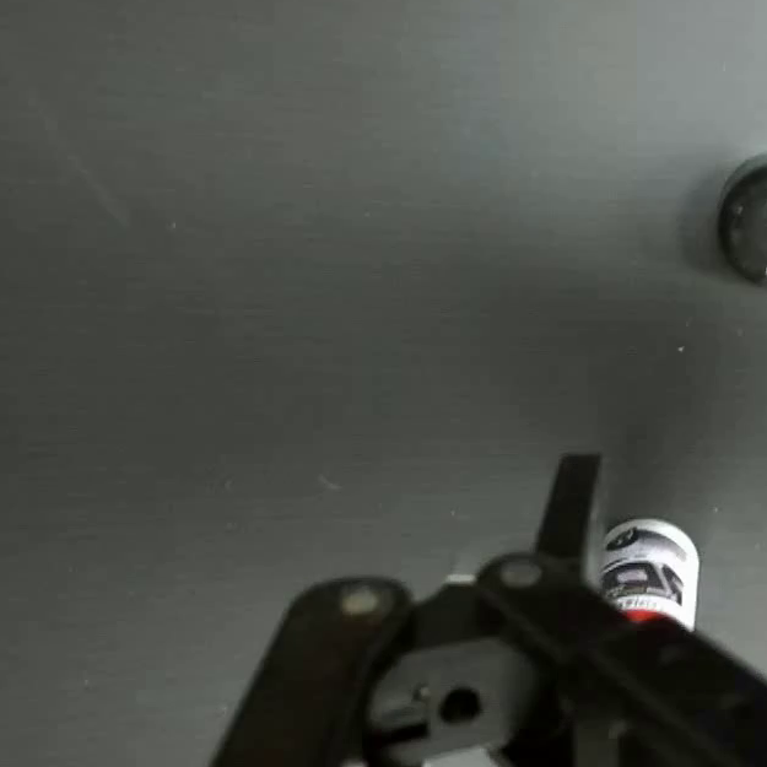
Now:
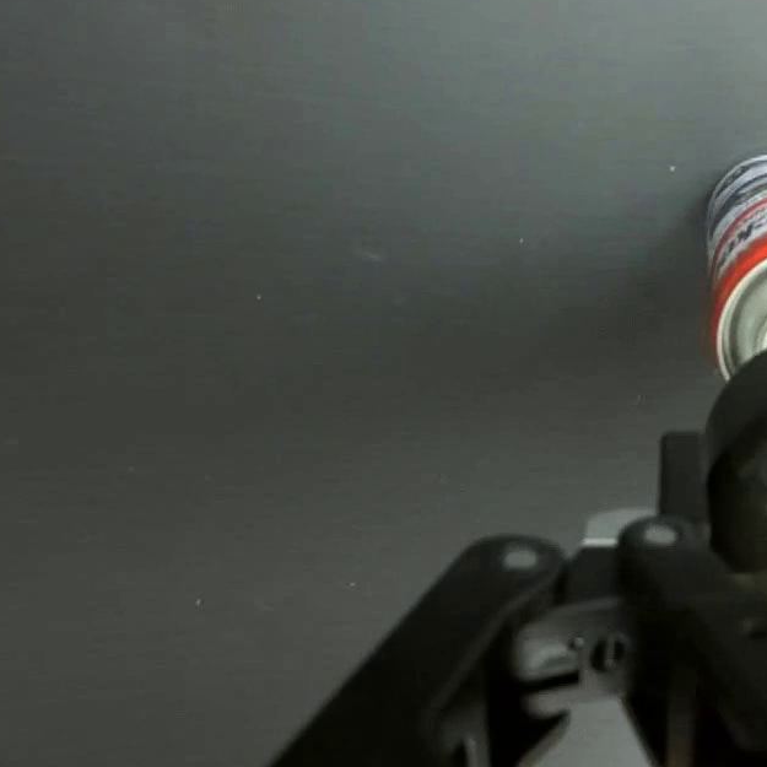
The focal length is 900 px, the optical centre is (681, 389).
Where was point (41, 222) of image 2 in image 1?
[73, 376]
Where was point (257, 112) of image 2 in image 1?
[280, 361]
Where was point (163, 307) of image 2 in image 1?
[148, 466]
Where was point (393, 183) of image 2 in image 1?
[368, 443]
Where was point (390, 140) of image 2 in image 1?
[377, 414]
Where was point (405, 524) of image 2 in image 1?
hidden
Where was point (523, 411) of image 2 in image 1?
hidden
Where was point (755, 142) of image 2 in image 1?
[654, 508]
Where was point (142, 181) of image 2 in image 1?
[169, 376]
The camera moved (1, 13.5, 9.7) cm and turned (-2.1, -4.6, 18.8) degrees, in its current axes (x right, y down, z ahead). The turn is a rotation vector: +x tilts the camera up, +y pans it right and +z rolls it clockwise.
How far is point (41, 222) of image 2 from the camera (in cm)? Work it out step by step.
In image 1: (73, 376)
Lens distortion: small
Corrected for the turn = (73, 376) rotated by (2.1, 4.6, -18.8) degrees = (194, 520)
Disparity in y = 520 - 222 = 298 px
Pixels from centre = 520 - 389 = 131 px
Depth = (focal length × move down - pixels from centre × move ahead) / disparity = (900 × 13.5 - 131 × 9.7) / 298 = (12150 - 1270.7) / 298 = 10879.3 / 298 = 36.5 cm
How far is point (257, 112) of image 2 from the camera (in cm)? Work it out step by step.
In image 1: (280, 361)
Lens distortion: small
Corrected for the turn = (280, 361) rotated by (2.1, 4.6, -18.8) degrees = (369, 445)
Disparity in y = 445 - 112 = 333 px
Pixels from centre = 445 - 389 = 56 px
Depth = (focal length × move down - pixels from centre × move ahead) / disparity = (900 × 13.5 - 56 × 9.7) / 333 = (12150 - 543.2) / 333 = 11606.8 / 333 = 34.9 cm
